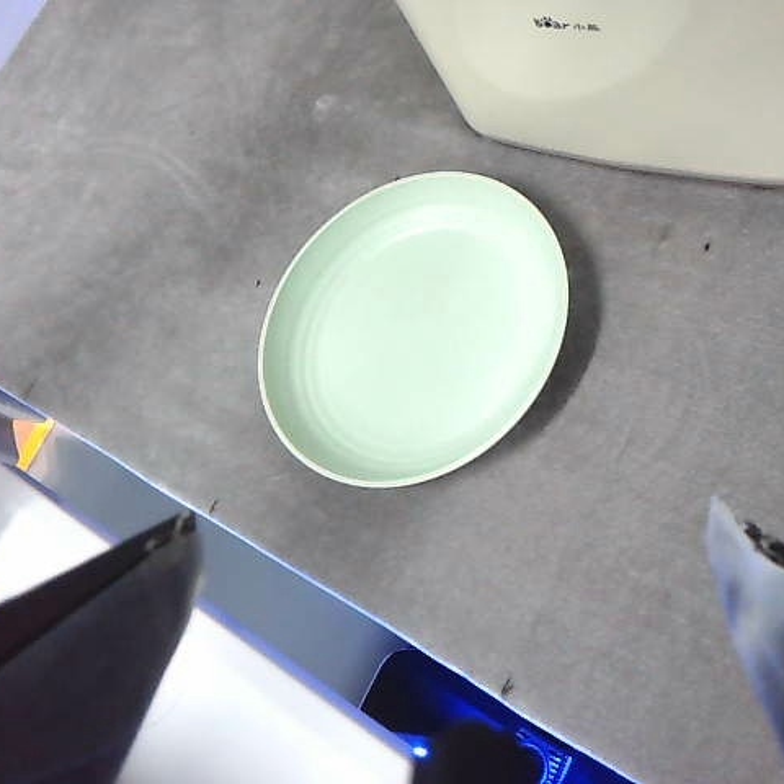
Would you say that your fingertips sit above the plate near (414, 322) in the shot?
No

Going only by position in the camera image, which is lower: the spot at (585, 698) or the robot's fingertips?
The spot at (585, 698)

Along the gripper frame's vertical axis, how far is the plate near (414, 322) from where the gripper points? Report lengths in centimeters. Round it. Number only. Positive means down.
5

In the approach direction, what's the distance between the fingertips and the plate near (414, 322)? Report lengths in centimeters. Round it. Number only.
32

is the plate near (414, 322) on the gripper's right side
No

